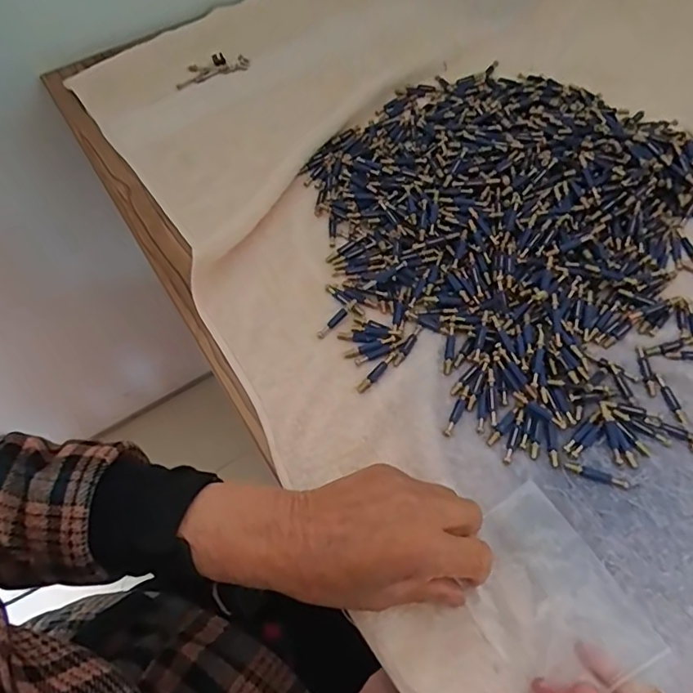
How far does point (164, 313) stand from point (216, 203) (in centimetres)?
55.8

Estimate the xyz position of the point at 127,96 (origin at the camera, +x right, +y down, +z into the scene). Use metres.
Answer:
(-0.228, -0.260, 0.558)

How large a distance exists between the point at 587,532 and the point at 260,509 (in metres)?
0.202

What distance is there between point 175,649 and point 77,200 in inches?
21.60

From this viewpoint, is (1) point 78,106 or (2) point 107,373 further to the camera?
(2) point 107,373

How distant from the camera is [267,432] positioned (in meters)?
0.381

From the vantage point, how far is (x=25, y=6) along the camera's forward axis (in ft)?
1.309

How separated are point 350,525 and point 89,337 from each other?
0.844m

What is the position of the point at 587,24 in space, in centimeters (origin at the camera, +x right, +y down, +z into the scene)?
(27.0, -36.2, 60.3)

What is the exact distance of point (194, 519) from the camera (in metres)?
0.291

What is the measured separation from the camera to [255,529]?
0.289 meters

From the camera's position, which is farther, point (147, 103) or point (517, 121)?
point (147, 103)

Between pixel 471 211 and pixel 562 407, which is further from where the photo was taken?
pixel 471 211

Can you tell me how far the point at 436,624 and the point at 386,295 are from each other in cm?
23.3

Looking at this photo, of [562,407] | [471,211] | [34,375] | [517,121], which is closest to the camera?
[562,407]

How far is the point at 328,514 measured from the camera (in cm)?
29.0

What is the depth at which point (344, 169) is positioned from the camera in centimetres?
49.7

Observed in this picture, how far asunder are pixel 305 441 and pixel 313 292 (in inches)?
4.84

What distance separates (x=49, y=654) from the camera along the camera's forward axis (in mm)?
264

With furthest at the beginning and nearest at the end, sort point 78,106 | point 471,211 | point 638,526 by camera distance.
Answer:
1. point 78,106
2. point 471,211
3. point 638,526

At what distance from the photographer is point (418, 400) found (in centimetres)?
38.0

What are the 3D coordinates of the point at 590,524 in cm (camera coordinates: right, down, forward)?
(15.3, 11.1, 33.6)

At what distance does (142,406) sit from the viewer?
1.181 metres
